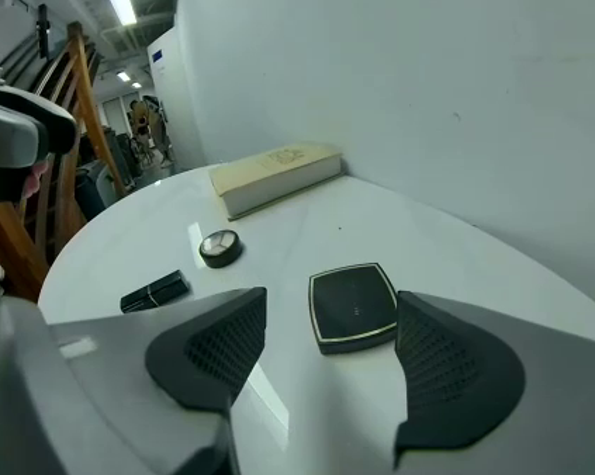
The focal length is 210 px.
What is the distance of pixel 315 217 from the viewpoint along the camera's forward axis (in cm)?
29.3

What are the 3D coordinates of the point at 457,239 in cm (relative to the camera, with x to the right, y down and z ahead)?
(17.8, 0.9, 20.1)

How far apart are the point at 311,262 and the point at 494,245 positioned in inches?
8.07

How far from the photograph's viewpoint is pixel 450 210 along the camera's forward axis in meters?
0.231

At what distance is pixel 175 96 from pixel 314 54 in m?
3.164

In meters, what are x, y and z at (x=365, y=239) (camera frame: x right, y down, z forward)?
(0.077, 0.004, 0.238)

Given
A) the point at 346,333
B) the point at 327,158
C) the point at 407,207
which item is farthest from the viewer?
the point at 327,158

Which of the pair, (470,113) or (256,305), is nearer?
(256,305)

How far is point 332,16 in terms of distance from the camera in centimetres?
21.4

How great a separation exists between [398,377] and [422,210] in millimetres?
209

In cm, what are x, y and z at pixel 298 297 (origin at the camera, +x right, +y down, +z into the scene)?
(0.1, 5.5, 19.9)

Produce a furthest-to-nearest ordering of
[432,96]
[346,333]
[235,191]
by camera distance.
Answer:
[235,191], [432,96], [346,333]

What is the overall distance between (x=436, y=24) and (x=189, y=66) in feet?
8.128

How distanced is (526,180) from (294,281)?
0.258m

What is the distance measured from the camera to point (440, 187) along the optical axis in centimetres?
22.9

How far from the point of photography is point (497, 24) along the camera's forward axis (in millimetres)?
76

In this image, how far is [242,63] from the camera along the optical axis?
0.567m

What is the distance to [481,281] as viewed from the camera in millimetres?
156

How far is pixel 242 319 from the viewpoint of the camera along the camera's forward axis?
8.6cm

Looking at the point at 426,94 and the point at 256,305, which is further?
the point at 426,94

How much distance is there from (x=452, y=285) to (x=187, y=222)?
376 millimetres

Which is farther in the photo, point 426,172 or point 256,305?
point 426,172

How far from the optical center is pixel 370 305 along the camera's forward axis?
0.510ft
